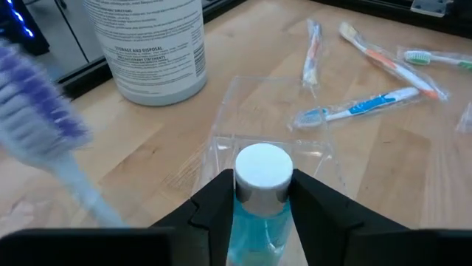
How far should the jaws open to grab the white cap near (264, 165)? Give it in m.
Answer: About 0.021 m
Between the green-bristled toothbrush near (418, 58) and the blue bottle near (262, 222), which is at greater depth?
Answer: The green-bristled toothbrush
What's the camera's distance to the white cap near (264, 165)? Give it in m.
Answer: About 0.095 m
